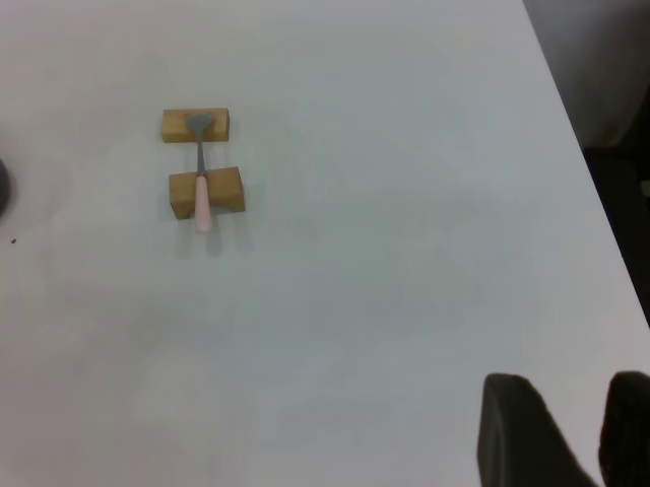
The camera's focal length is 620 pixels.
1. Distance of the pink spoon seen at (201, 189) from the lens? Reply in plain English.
About 53.5 centimetres from the camera.
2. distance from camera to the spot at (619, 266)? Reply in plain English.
I'd estimate 54.5 centimetres.
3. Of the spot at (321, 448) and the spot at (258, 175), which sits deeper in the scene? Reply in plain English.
The spot at (258, 175), it's more distant.
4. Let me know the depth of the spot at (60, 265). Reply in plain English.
It's about 53.3 centimetres away.
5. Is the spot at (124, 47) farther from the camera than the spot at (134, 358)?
Yes.
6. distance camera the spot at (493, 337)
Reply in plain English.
I'd estimate 50.8 centimetres.
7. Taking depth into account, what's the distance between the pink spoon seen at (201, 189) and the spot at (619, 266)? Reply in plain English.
About 37.0 centimetres.
